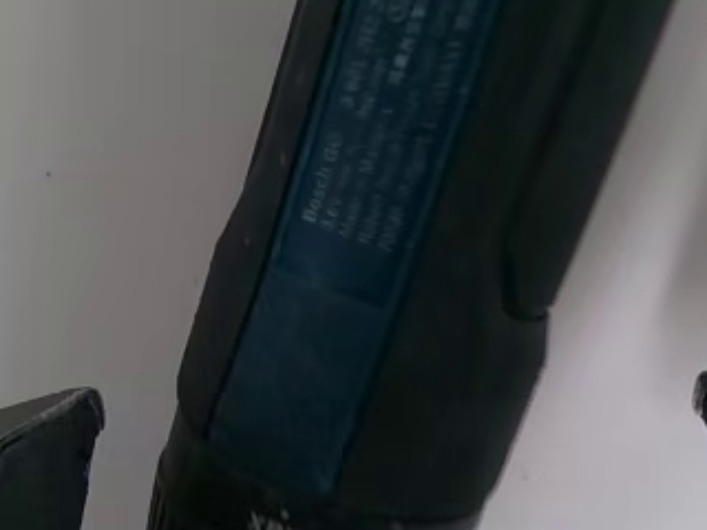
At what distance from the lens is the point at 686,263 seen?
4.23 inches

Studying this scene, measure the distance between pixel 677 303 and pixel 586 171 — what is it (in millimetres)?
37

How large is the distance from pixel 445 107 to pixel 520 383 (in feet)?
0.089

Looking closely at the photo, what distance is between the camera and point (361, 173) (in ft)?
0.258

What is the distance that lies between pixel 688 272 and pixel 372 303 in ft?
0.161

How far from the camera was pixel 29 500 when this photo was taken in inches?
3.20

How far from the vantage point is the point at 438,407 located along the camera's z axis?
0.082m

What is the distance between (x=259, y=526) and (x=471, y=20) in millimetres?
51

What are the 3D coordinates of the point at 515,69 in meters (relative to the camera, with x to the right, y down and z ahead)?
(0.014, -0.016, 0.075)

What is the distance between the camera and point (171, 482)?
0.305 feet

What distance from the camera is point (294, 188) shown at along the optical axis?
0.082 m

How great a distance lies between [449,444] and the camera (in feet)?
0.272

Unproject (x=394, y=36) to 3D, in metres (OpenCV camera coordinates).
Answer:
(0.003, -0.020, 0.077)

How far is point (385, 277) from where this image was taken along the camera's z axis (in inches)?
3.07

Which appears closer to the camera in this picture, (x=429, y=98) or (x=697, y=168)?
(x=429, y=98)

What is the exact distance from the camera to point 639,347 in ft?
0.357

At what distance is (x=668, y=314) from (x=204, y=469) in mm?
60

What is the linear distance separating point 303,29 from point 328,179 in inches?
0.57

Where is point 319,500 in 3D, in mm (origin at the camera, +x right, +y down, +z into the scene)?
(-3, 23, 83)
